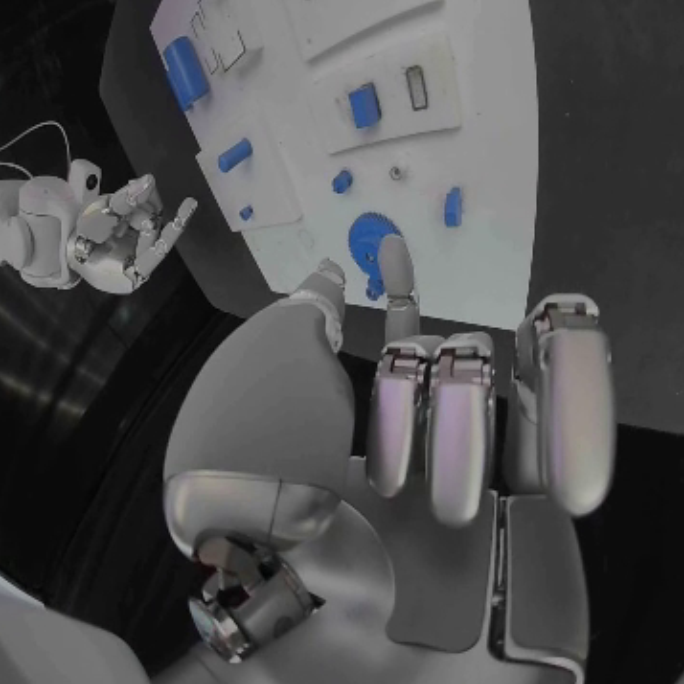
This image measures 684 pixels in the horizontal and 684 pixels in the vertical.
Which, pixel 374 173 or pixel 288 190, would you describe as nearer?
pixel 374 173

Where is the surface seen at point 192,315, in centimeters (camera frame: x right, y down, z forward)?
(-81.0, -10.2, 127.7)

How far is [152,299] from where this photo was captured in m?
1.081

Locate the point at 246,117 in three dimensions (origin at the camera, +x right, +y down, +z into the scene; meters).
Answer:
(-0.100, -0.178, 0.212)

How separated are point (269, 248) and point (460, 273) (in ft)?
0.869

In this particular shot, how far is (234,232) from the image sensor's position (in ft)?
1.280

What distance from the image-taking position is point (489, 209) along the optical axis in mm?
165

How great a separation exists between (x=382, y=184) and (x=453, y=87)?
0.093m

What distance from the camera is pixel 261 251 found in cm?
37.8

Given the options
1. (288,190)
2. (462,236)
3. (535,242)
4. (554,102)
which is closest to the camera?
(554,102)

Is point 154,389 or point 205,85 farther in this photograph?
point 154,389

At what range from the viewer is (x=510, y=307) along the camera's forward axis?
20.6 centimetres

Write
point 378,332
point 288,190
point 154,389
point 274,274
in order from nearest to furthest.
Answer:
point 288,190, point 378,332, point 274,274, point 154,389

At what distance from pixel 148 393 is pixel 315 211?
1340 mm

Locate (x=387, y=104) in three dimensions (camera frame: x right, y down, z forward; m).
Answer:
(0.031, -0.132, 0.148)

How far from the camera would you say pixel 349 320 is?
0.376 m

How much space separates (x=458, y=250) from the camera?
203 millimetres

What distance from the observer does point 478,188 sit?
0.525 feet

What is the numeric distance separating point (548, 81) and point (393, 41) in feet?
0.336

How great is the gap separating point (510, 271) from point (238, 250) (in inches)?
15.97

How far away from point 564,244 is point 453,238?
93 millimetres

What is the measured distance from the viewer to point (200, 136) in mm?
275

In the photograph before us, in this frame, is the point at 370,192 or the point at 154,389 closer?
the point at 370,192
